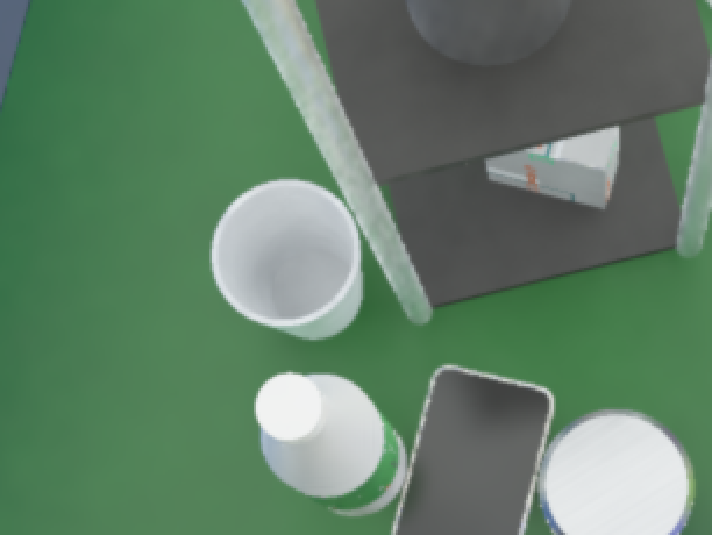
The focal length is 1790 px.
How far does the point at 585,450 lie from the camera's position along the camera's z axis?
3.225 ft

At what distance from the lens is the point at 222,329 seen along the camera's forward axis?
3.481ft

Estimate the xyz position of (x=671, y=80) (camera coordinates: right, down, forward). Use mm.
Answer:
(136, -81, 769)

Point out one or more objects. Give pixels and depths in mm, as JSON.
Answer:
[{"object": "cup", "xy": [289, 259], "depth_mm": 1061}]

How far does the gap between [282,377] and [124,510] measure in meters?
0.27

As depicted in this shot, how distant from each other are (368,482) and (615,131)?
230 millimetres

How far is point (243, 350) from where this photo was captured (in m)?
1.06

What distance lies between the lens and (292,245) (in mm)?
1047

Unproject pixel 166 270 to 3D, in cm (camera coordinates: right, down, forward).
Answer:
(-11.3, 0.2, 107.3)

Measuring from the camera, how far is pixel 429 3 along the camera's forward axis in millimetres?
727

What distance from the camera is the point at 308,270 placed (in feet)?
3.47

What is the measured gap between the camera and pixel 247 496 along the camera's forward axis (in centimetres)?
103.7

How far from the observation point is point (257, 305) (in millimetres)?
1008
